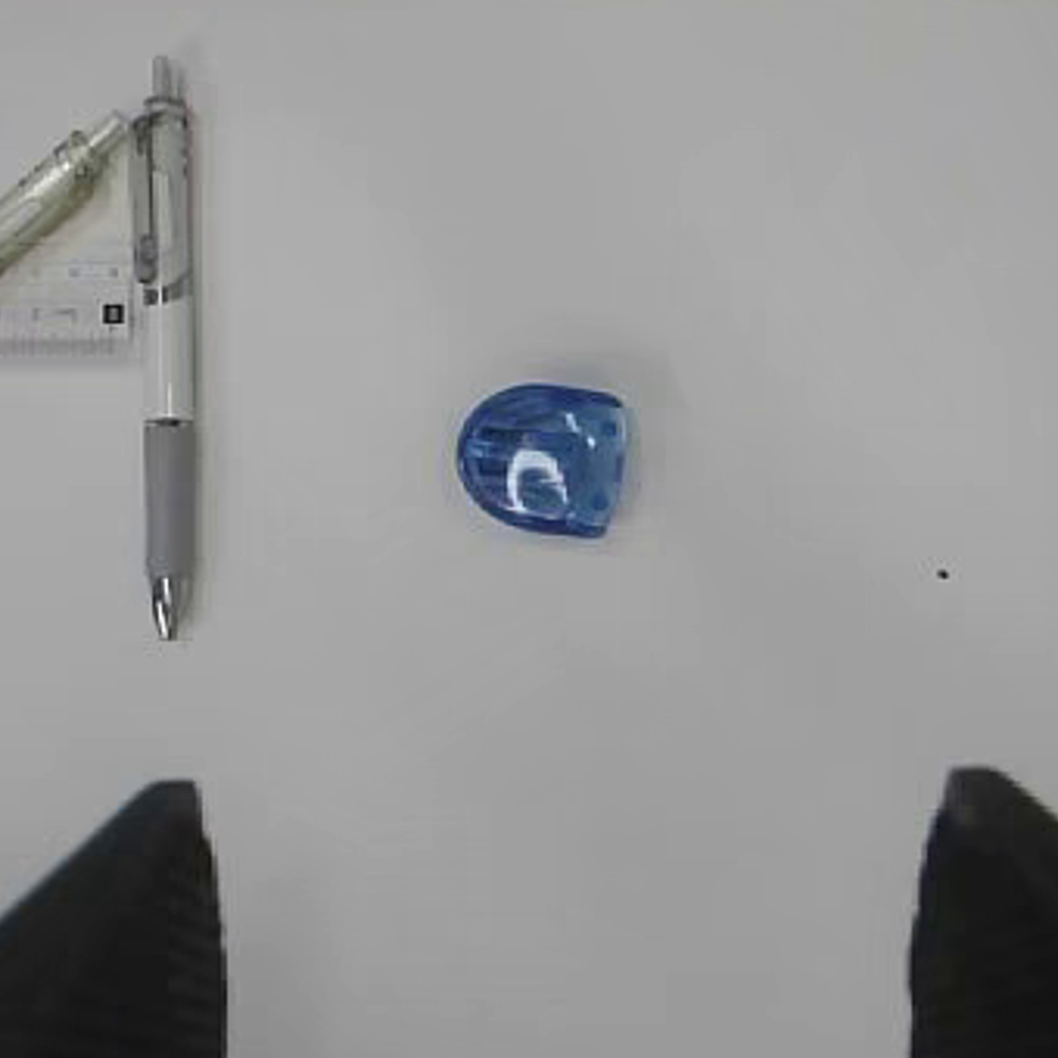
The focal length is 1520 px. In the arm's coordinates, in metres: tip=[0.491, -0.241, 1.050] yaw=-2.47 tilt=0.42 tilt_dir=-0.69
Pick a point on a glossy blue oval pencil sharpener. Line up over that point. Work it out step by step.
Glossy blue oval pencil sharpener: at (543, 455)
Spot straight below the gripper: (633, 584)
Gap right in the image ≈ -0.021 m
Gap up in the image ≈ 0.032 m
Image right, in the arm's axes = (cos(yaw), sin(yaw)) = (cos(-2.47), sin(-2.47)) = (-0.783, -0.622)
Image up, in the arm's axes = (-sin(yaw), cos(yaw)) = (0.622, -0.783)
Move = gap right × image right + gap up × image up = -0.021 × (-0.783, -0.622) + 0.032 × (0.622, -0.783) = (0.036, -0.012) m
Goal = tip + move = (0.491, -0.241) + (0.036, -0.012) = (0.527, -0.253) m
Distance to move = √(0.036² + (-0.012)²) = 0.038 m
Lined up to begin with (within 0.02 m)? 0.038 ≥ 0.02, so no
